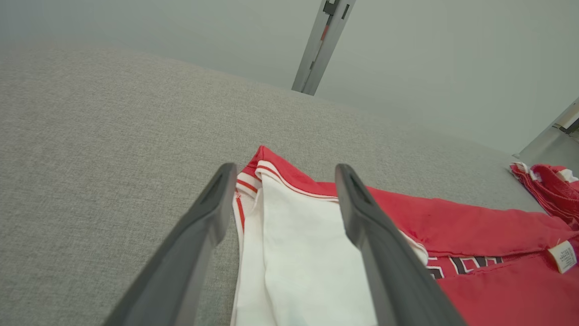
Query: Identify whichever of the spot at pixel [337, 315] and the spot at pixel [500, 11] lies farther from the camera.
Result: the spot at pixel [500, 11]
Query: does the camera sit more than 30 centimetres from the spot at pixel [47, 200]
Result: no
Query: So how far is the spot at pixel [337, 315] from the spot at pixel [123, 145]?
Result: ~22 centimetres
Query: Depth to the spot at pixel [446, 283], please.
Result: ~22 centimetres
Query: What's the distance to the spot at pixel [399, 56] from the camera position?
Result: ~71 centimetres
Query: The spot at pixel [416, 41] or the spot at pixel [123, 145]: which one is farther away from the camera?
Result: the spot at pixel [416, 41]
